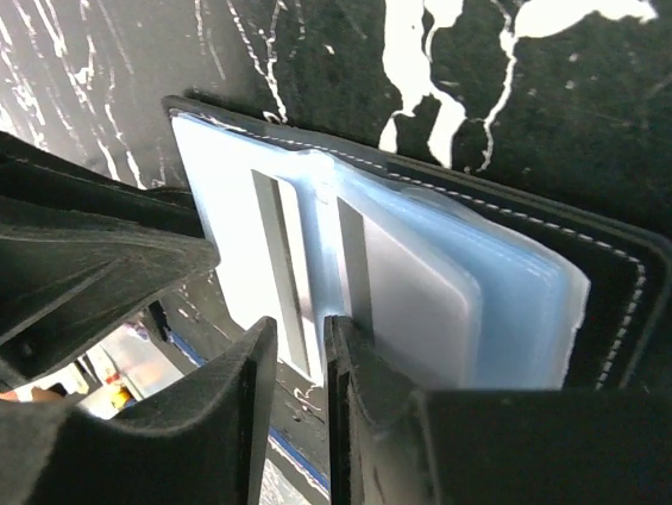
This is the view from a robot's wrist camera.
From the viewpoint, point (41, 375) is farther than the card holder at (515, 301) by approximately 7.1 cm.
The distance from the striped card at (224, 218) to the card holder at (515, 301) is 10.8 cm.
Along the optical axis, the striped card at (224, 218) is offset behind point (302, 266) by 2.4 cm.
